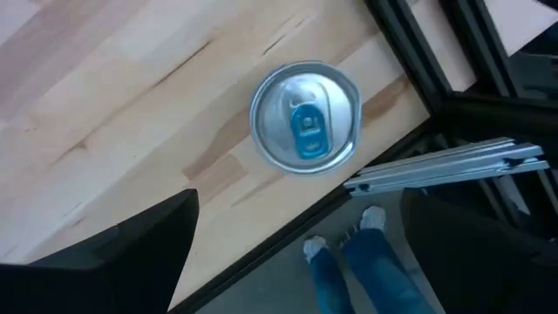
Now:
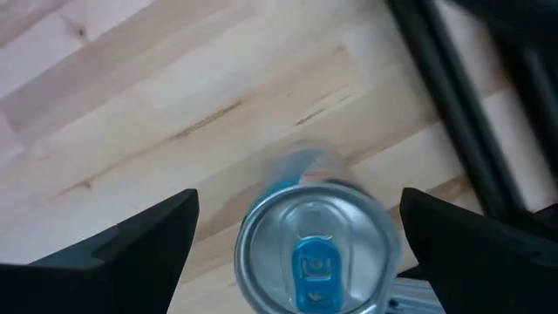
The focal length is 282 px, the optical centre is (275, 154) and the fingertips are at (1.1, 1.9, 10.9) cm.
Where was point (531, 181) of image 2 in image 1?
[454, 70]
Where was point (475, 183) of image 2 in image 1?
[414, 79]
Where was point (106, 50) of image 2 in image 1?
[67, 7]
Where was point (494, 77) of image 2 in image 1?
out of view
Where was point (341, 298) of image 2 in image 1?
[329, 144]
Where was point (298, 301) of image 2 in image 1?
[299, 152]
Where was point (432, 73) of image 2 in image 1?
out of view
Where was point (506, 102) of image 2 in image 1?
[430, 8]
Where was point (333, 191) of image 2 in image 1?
[309, 67]
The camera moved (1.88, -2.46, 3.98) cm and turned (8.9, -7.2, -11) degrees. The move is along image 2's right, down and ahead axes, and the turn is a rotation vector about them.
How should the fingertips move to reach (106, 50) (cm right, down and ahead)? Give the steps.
Match in image 1: (67, 7)
Lens distortion: small
Without the rotation = (67, 7) rotated by (-8.9, 7.2, 11) degrees = (152, 39)
Shift in x = 152 - 106 = 46 px
Pixels from centre = 152 - 275 = -123 px
Depth = (focal length × move right - pixels from centre × move ahead) / shift = (282 × 1.88 - (-123) × 3.98) / 46 = (530.16 - (-489.54)) / 46 = 1019.7 / 46 = 22.2 cm
Right of the camera ≈ -13.5 cm
Down from the camera ≈ -8.4 cm
Offset = (right, down, depth) - fingertips = (-13.5, -8.4, 22.2) - (1.1, 1.9, 10.9) = (-14.6, -10.3, 11.3) cm
Is that point where the fingertips would close? no
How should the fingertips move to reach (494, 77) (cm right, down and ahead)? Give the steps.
Match in image 1: out of view, so can't triangulate
Depth ≈ 20.2 cm
Right of the camera ≈ 16.0 cm
Down from the camera ≈ -5.6 cm
Offset = (right, down, depth) - fingertips = (16.0, -5.6, 20.2) - (1.1, 1.9, 10.9) = (14.9, -7.5, 9.3) cm
Is that point where the fingertips would close? no
